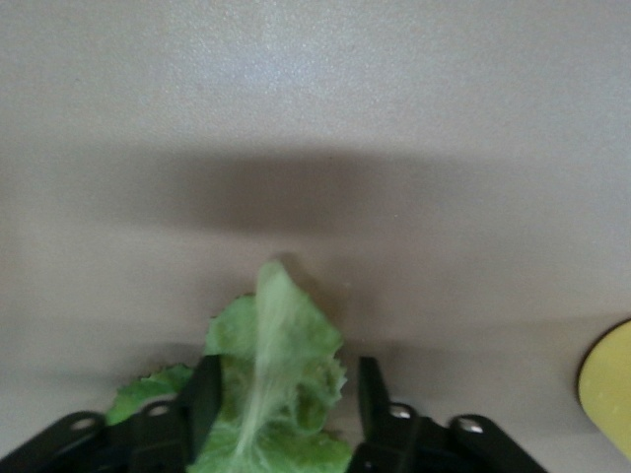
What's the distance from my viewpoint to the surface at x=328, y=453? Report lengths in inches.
About 6.2 inches from the camera.

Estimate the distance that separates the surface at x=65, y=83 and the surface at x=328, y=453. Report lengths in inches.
About 6.8 inches.

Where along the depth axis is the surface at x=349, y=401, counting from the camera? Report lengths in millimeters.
Approximately 171 millimeters.

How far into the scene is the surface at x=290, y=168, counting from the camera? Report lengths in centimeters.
Approximately 14.1 centimeters.

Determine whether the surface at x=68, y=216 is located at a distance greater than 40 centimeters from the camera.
nope

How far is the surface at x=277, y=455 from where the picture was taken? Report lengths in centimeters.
Close to 15.0 centimeters.

